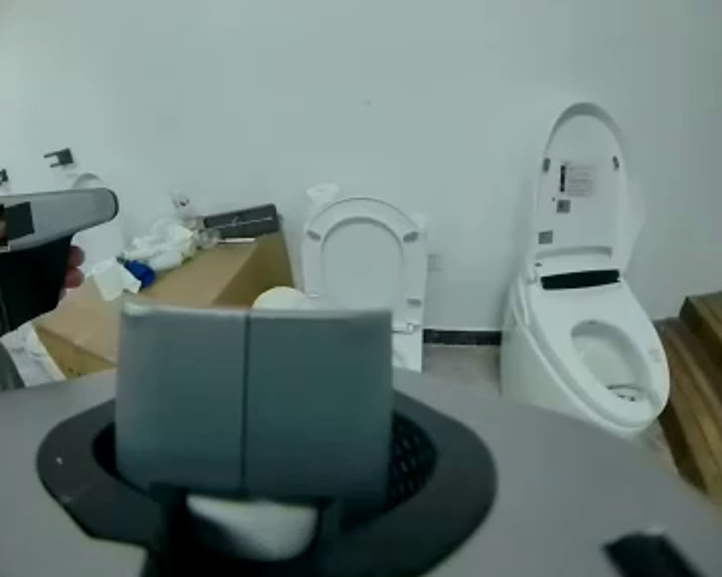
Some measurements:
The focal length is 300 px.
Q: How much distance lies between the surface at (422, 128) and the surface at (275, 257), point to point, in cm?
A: 70.1 cm
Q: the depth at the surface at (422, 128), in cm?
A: 91.5 cm
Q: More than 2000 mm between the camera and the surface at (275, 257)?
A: No
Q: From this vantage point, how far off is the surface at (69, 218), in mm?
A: 129 mm
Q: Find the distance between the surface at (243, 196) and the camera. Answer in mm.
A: 1136 mm
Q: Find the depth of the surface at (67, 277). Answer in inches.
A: 6.2 in
